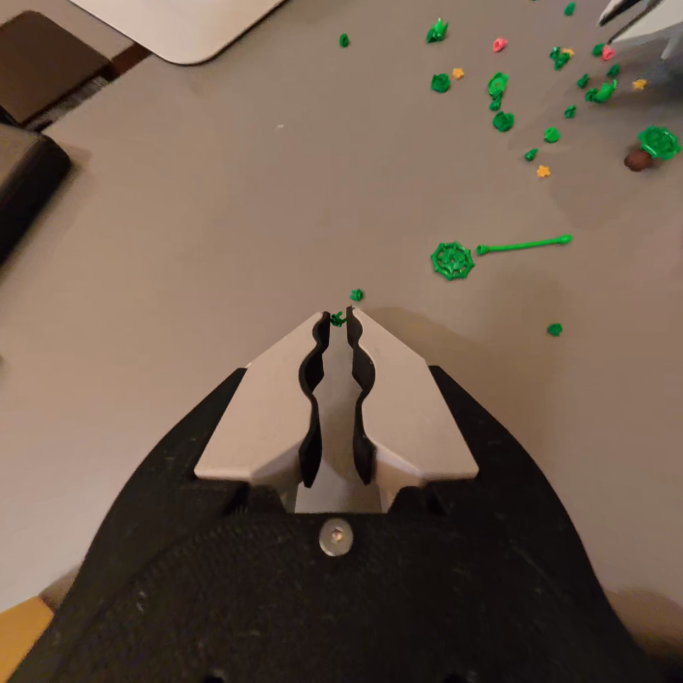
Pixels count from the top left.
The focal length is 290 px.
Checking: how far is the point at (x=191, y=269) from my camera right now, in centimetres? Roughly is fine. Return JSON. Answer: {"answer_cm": 19}
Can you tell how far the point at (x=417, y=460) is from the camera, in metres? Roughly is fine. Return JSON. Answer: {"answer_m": 0.07}
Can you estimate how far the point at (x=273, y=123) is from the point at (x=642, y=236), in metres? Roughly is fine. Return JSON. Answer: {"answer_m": 0.29}
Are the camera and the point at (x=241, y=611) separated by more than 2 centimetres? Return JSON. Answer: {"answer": true}
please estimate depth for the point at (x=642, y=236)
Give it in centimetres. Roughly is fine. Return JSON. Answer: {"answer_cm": 21}
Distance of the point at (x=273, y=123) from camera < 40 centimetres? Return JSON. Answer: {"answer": true}
